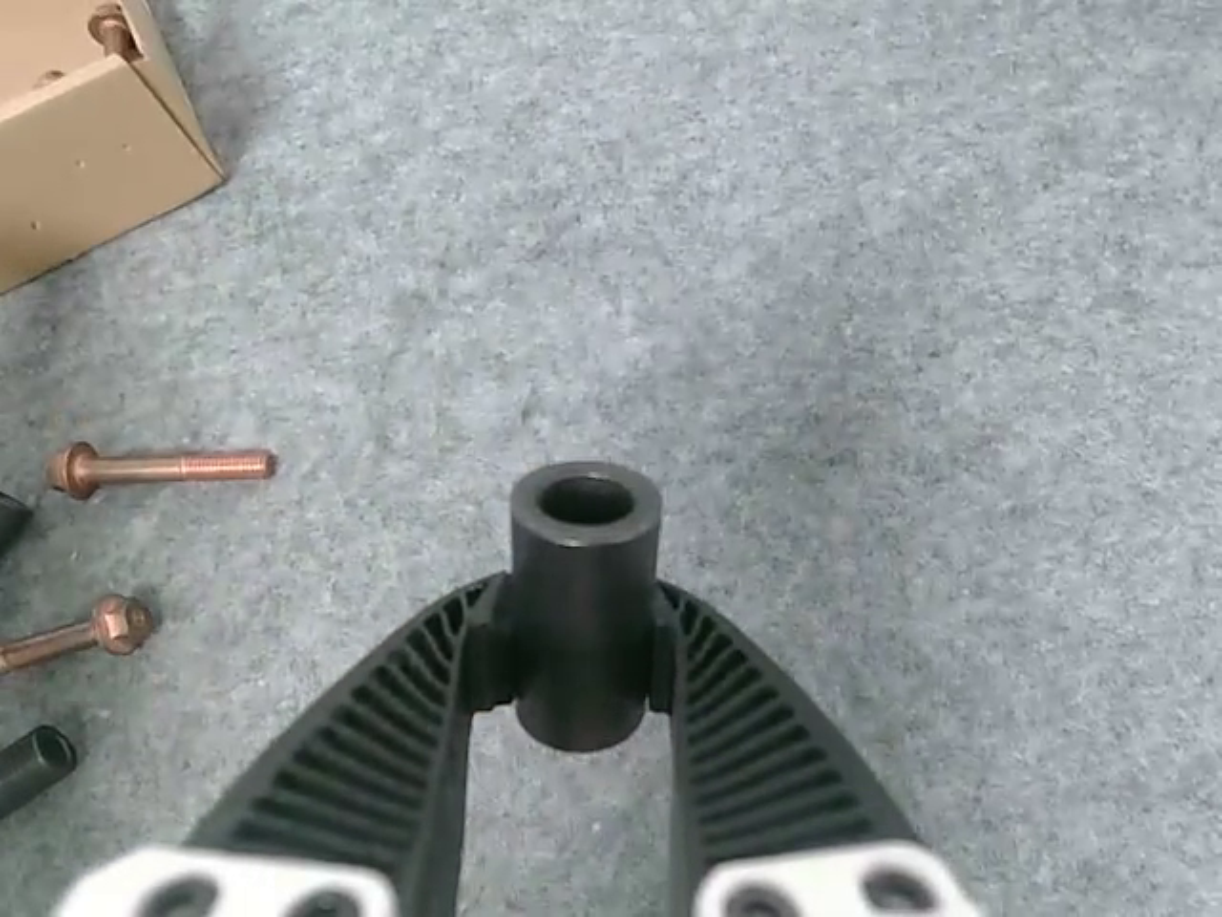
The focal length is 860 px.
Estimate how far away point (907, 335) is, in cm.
31.4
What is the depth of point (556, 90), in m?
0.362
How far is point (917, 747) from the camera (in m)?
0.267
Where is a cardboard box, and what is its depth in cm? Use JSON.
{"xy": [104, 148], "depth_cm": 31.3}
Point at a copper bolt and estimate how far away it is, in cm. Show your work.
Location: (79, 469)
Edges: (48, 471), (273, 471)
Apparent size = 273 - 48 = 225 px
Physical size: about 7.6 cm
Depth = focal length * physical size / apparent size = 860 * 7.6 / 225 = 29.0 cm
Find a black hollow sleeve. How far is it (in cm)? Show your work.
Location: (41, 759)
Edges: (14, 744), (42, 791)
Apparent size = sqrt((42 - 14)^2 + (791 - 744)^2) = 55 px
Physical size: about 1.7 cm
Depth = focal length * physical size / apparent size = 860 * 1.7 / 55 = 26.6 cm
